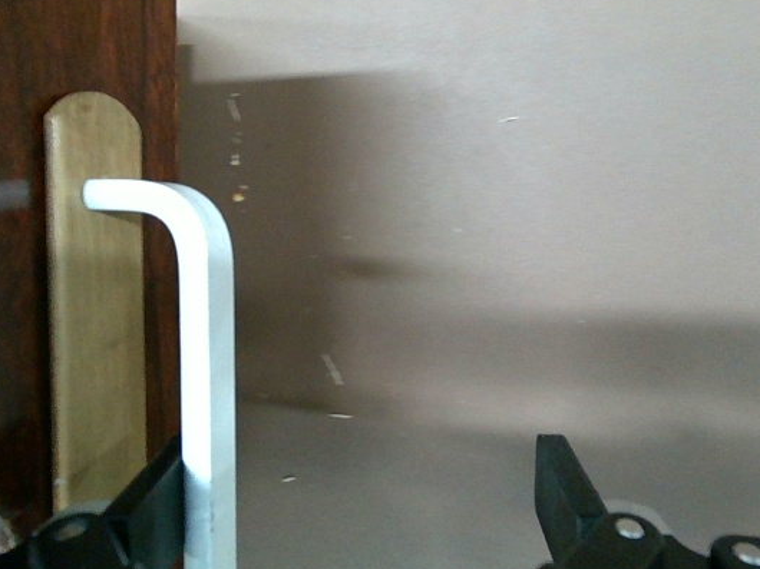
**Using the camera on my hand, how far up or down is the white handle from where I point?
(a) down: 6.8 centimetres (b) up: 6.8 centimetres**
(b) up: 6.8 centimetres

**Operator question: is the white handle to the gripper's left in this view?
(a) Yes (b) No**
(a) Yes

